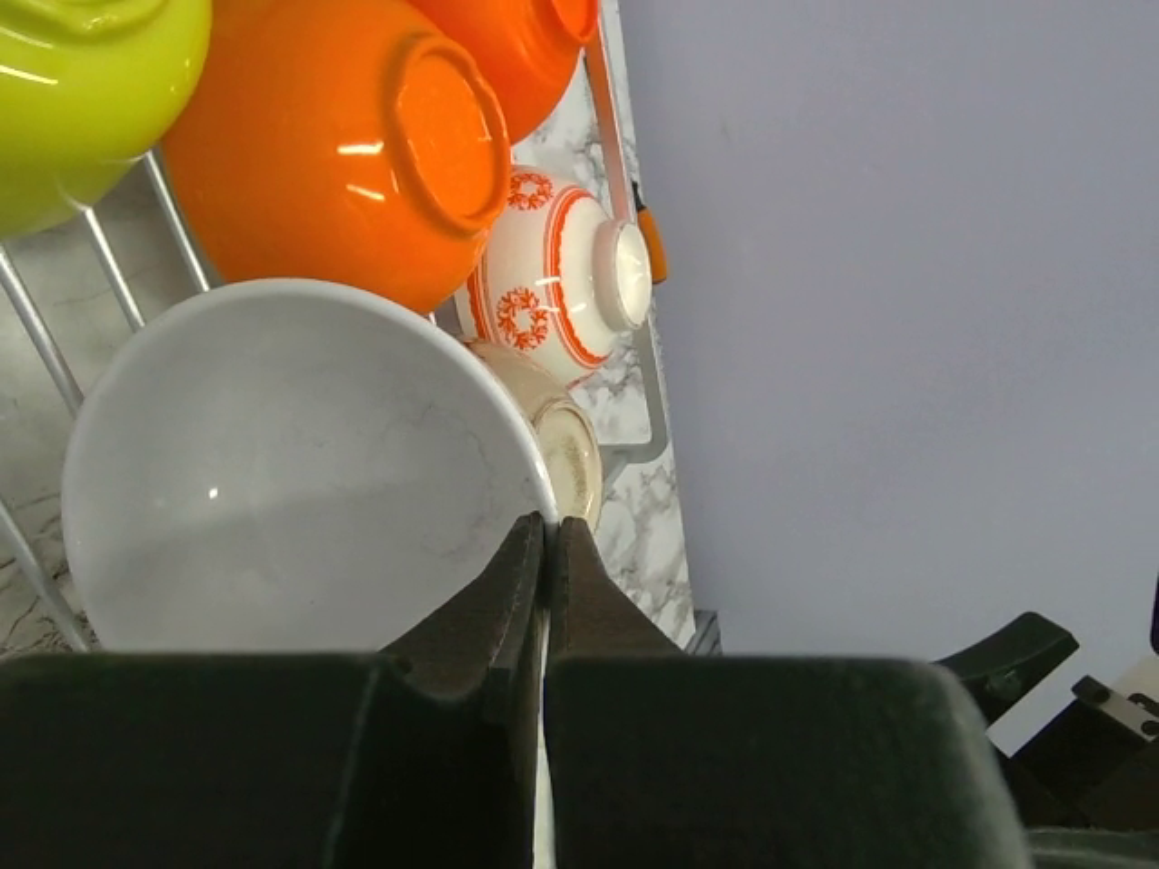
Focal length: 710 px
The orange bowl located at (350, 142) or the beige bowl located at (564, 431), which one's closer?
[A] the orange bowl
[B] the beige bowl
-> A
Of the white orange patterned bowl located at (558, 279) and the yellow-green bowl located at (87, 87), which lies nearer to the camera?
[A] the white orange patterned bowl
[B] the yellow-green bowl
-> B
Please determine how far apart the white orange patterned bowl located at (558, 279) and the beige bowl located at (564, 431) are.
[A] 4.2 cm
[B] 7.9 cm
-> B
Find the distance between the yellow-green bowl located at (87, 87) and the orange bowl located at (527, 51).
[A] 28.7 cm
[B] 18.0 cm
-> B
